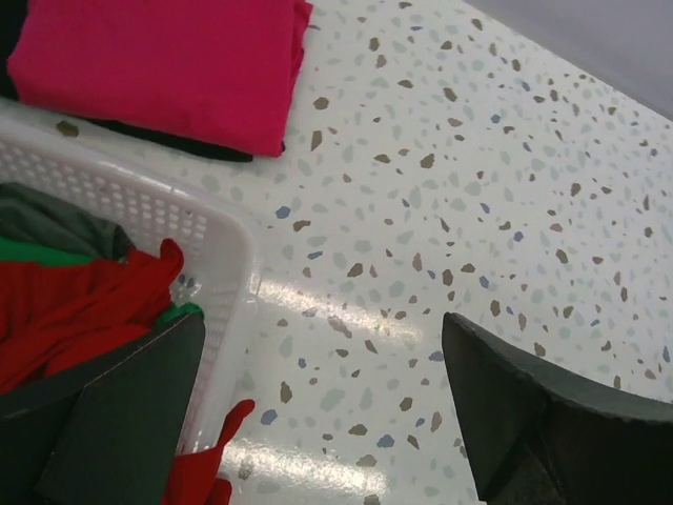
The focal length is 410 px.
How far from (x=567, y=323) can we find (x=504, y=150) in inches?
9.12

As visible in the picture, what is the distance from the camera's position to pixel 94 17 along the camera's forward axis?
0.34 metres

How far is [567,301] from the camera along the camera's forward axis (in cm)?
51.4

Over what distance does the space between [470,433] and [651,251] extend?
617 mm

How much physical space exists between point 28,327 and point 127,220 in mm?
103

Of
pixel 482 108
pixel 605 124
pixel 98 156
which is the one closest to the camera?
pixel 98 156

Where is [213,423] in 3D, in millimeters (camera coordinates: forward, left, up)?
(263, 84, -108)

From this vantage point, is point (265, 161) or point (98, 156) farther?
point (265, 161)

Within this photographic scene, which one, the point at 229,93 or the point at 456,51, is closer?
the point at 229,93

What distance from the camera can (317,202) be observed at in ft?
1.41

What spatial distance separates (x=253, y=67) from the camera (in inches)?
14.53

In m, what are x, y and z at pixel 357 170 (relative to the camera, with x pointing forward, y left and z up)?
(0.450, -0.015, 0.093)

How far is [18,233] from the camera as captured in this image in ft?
1.01

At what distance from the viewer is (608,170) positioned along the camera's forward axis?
0.58 m

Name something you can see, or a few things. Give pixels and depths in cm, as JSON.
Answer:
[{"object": "red cloth", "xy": [74, 305], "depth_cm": 29.1}, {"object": "black cloth", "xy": [180, 140], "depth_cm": 38.7}, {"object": "dark grey cloth", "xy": [53, 216], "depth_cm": 31.9}]

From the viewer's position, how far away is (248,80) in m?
0.37

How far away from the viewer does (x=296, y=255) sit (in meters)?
0.41

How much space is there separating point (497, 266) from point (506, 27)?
1.132 ft
